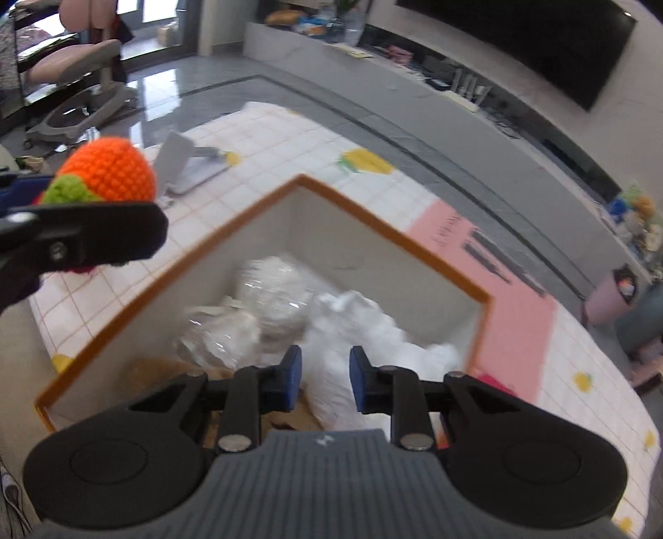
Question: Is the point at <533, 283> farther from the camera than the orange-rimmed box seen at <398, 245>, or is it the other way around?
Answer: The point at <533, 283>.

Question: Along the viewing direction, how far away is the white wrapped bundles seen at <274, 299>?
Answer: 260 mm.

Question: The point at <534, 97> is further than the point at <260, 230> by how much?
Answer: 879 mm.

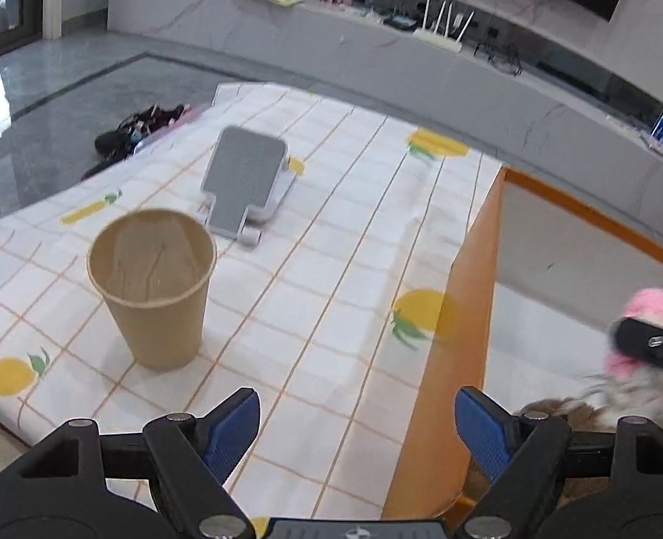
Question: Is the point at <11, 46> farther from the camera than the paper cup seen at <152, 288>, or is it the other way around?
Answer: The point at <11, 46>.

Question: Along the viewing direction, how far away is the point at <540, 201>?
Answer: 342 mm.

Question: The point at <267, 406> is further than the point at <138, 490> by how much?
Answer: 57 mm.

